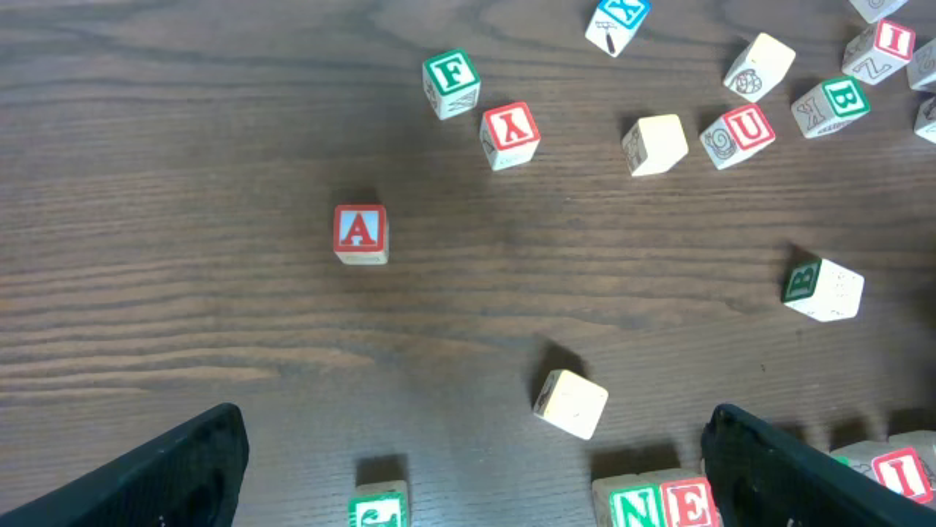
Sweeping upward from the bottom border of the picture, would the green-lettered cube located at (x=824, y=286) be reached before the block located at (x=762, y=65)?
Yes
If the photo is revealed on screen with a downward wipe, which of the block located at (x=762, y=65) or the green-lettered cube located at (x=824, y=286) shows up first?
The block
